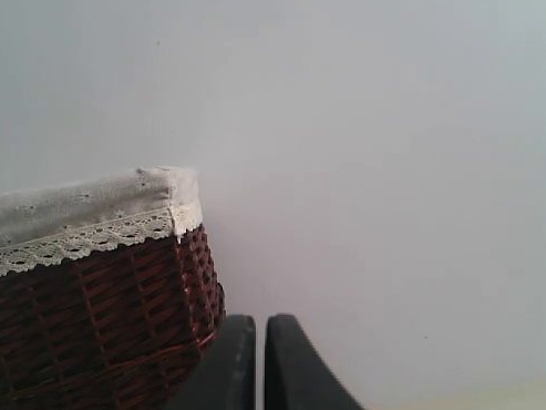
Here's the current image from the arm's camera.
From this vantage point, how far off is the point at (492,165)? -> approx. 25.8 inches
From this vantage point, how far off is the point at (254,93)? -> approx. 25.5 inches
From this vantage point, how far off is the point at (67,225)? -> approx. 18.2 inches
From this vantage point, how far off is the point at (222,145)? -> approx. 25.9 inches
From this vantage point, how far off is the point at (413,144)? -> approx. 25.7 inches
